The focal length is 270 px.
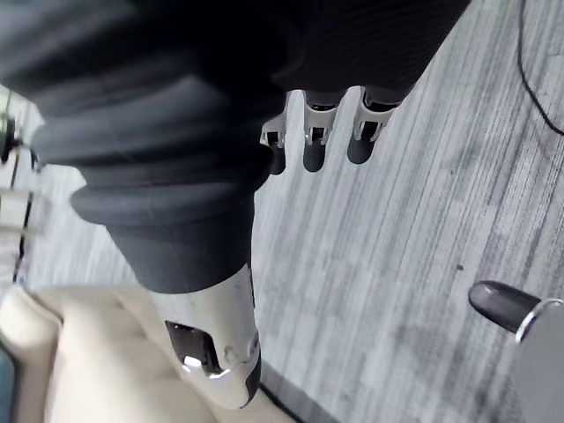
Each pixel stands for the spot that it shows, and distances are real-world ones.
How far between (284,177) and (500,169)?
495 mm

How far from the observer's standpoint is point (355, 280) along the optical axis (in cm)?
61.0

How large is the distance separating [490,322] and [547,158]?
29.7cm

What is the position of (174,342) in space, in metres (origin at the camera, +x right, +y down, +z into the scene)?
(-0.029, 0.035, 0.077)

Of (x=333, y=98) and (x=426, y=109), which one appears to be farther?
(x=426, y=109)

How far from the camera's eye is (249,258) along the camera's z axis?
0.251 feet

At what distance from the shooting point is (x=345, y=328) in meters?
0.608

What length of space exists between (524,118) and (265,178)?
0.627m

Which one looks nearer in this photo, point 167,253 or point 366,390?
point 167,253

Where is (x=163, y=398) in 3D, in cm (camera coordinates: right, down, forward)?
(-24.3, 38.4, 57.4)

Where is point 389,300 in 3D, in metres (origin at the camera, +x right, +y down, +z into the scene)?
(0.240, 0.167, 0.561)

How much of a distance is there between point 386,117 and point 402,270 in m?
0.493

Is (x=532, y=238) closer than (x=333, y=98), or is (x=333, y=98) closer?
(x=333, y=98)

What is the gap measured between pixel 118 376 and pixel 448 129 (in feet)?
2.975

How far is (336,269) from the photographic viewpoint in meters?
0.644

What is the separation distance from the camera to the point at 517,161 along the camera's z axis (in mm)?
467

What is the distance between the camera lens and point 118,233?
0.062 m

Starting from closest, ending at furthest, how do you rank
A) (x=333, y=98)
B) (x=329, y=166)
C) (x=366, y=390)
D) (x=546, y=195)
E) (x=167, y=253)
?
(x=167, y=253) < (x=333, y=98) < (x=546, y=195) < (x=366, y=390) < (x=329, y=166)

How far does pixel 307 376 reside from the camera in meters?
0.646

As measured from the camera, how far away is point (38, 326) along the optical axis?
2.585 ft

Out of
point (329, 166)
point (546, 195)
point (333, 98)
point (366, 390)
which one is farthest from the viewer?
point (329, 166)

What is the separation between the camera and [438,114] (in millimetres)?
557

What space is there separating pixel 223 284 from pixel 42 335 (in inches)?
40.36
